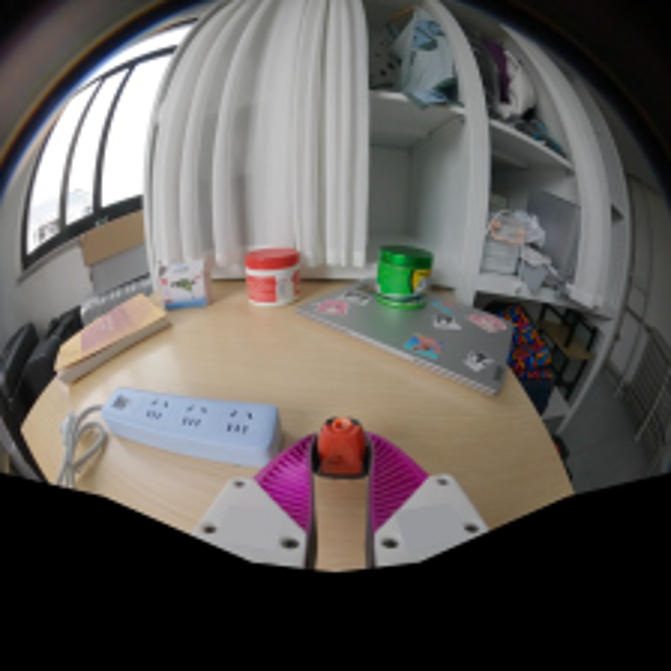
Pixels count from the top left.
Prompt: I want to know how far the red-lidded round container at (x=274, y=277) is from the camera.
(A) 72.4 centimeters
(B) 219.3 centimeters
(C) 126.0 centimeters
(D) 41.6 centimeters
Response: D

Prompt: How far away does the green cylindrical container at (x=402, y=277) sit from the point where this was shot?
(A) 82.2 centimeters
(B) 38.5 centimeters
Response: B

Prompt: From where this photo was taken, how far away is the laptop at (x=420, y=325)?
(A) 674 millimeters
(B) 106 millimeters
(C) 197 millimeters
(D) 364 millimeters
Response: D

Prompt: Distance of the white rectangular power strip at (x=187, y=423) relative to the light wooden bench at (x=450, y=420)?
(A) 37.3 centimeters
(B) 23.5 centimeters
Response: B

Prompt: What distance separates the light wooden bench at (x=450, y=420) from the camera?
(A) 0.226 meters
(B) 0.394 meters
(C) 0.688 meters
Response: A

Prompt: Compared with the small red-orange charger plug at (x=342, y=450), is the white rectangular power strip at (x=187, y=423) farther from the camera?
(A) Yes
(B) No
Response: A

